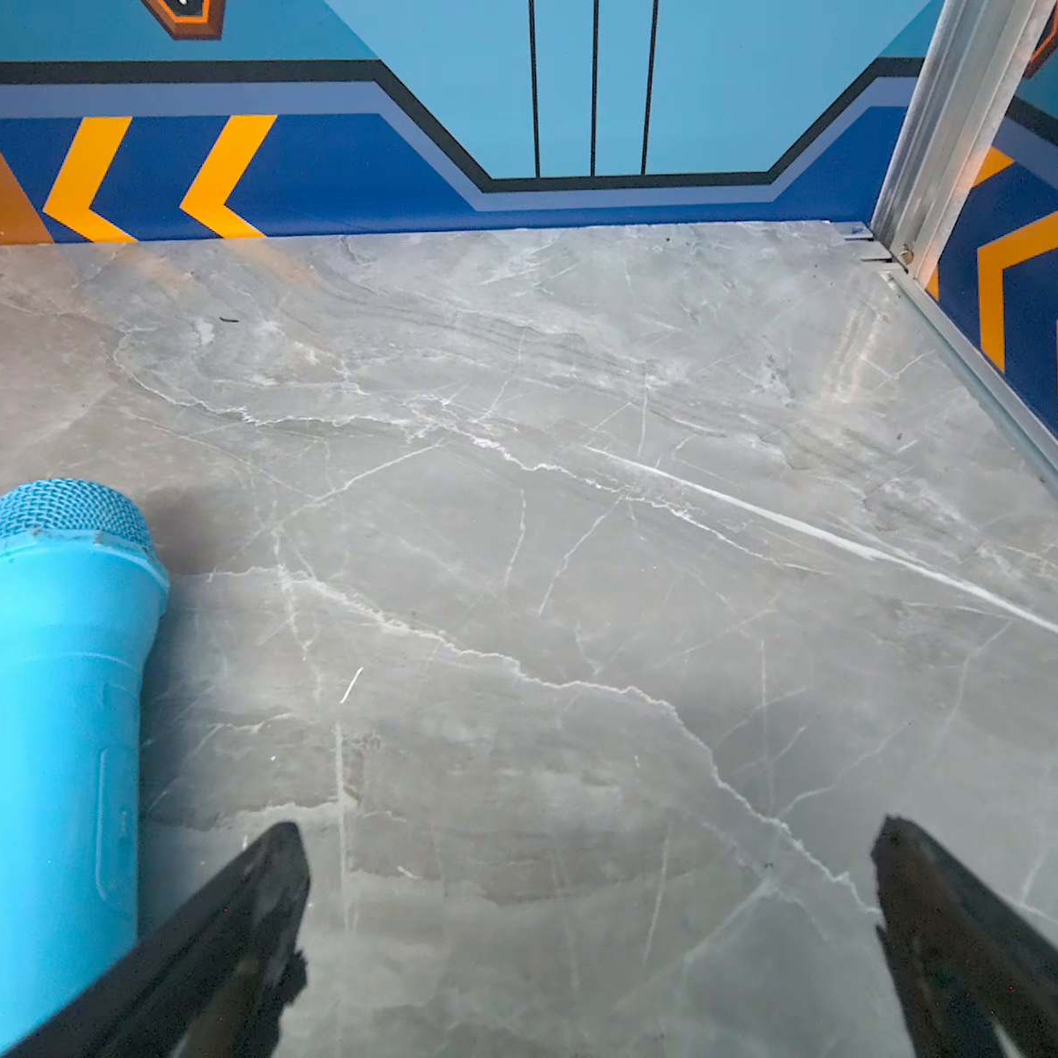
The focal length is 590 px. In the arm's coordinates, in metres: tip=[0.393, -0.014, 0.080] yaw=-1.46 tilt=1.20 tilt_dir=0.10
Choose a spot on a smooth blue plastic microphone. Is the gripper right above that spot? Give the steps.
Smooth blue plastic microphone: at (55, 589)
Spot straight below the gripper: (581, 937)
Offset right in the picture ≈ -0.138 m
Offset up in the picture ≈ 0.066 m
Picture right, in the arm's axes = (cos(yaw), sin(yaw)) = (cos(-1.46), sin(-1.46)) = (0.111, -0.994)
Picture up, in the arm's axes = (-sin(yaw), cos(yaw)) = (0.994, 0.111)
Move = offset right · picture right + offset up · picture up = -0.138 · (0.111, -0.994) + 0.066 · (0.994, 0.111) = (0.050, 0.144) m
New position = tip + move = (0.393, -0.014) + (0.050, 0.144) = (0.443, 0.130) m
Distance to move = √(0.050² + 0.144²) = 0.152 m
Lined up (within 0.02 m)? 0.152 ≥ 0.02, so no
